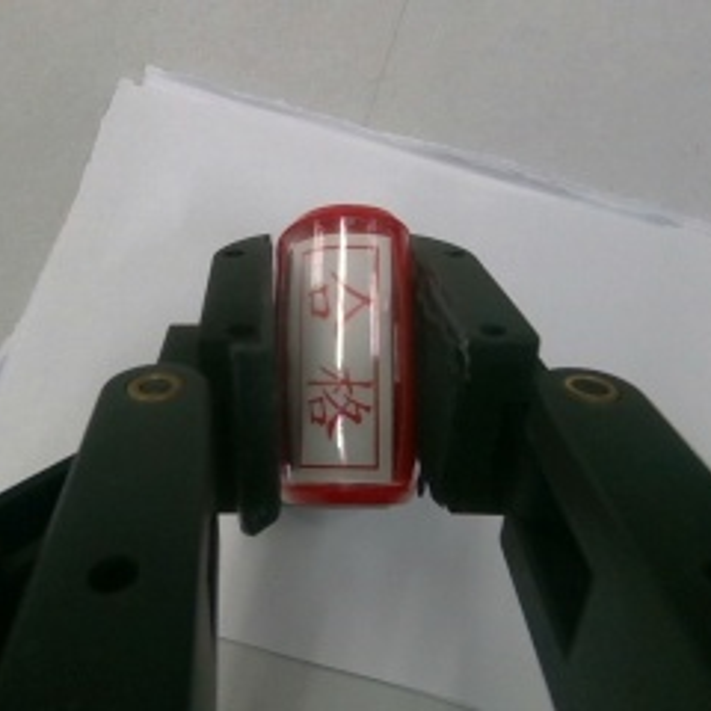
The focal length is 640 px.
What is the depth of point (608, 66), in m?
0.146
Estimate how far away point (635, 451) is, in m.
0.068
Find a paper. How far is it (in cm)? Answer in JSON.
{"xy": [368, 591], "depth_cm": 12.2}
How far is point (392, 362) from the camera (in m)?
0.102
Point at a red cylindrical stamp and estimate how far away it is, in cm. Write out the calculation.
Position in the image: (342, 250)
Edges: (341, 205), (350, 501)
Span in the image = √((350 − 341)² + (501 − 205)²) = 296 px
Real span ≈ 4.8 cm
Depth = focal length × real span / span in the image = 640 × 4.8 / 296 = 10.4 cm
